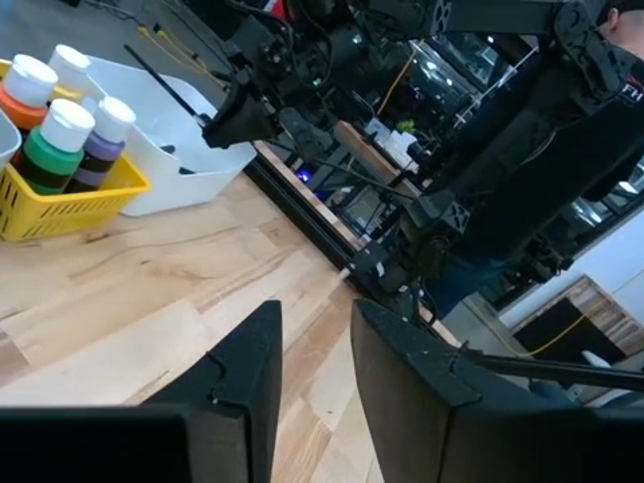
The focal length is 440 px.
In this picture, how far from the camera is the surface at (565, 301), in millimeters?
Maybe 4551 mm.
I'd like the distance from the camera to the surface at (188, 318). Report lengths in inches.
The surface at (188, 318) sits about 14.1 in away.
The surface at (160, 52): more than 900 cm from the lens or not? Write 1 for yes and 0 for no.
0
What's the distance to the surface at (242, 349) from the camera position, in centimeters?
Close to 7.5 cm.
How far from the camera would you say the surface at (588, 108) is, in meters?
Maybe 0.543 m.
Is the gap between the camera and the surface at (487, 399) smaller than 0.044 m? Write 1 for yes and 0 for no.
0
